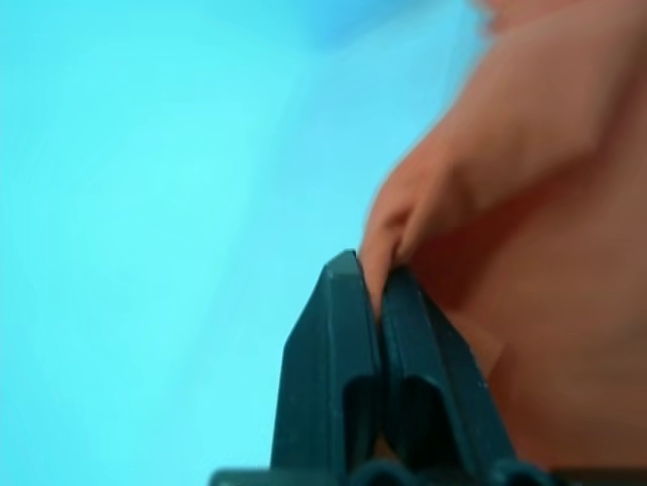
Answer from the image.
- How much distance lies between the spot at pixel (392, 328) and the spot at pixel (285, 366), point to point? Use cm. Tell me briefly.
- I get 1.9 cm.
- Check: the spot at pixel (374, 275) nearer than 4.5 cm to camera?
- no
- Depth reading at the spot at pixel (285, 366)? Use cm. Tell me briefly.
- Looks like 6.6 cm.
